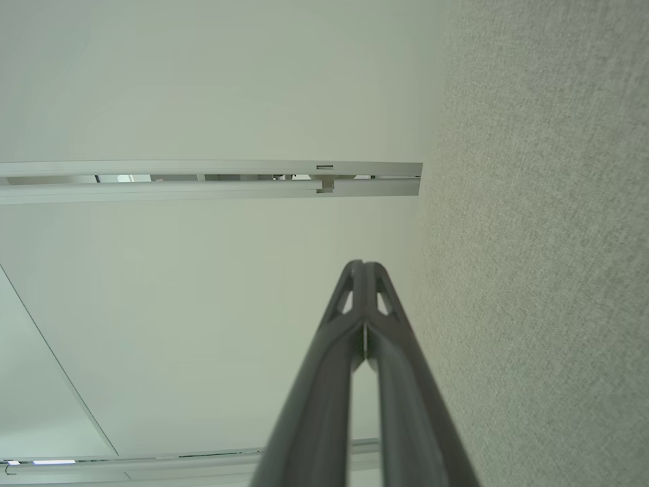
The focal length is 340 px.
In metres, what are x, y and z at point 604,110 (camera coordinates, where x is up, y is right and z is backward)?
(0.056, 0.118, -0.130)

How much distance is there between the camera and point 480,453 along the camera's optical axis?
0.824ft

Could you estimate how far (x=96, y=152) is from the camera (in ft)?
2.07

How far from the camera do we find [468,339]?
26.4cm

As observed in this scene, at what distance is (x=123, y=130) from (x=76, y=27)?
164 mm

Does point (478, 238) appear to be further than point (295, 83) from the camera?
No

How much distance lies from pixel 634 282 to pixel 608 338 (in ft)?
0.10

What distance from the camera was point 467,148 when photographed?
0.870 ft

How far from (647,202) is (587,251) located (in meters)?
0.04

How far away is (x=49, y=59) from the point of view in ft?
1.82

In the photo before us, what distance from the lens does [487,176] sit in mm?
231

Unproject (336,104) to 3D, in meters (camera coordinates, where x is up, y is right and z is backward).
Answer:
(0.252, 0.024, -0.612)

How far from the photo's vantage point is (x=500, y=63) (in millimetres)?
212

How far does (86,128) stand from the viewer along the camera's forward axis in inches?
24.06

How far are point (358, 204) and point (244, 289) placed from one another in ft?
1.06

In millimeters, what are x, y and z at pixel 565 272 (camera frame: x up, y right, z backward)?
(-14, 119, -156)

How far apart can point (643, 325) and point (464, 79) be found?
0.23m

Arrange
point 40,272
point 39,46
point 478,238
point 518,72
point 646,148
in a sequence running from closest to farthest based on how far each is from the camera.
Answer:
point 646,148, point 518,72, point 478,238, point 39,46, point 40,272

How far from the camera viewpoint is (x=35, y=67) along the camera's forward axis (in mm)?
560

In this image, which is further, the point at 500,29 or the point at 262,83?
the point at 262,83

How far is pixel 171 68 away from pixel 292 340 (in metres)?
0.63

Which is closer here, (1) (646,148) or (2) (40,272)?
(1) (646,148)

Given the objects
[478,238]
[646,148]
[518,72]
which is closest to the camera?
[646,148]
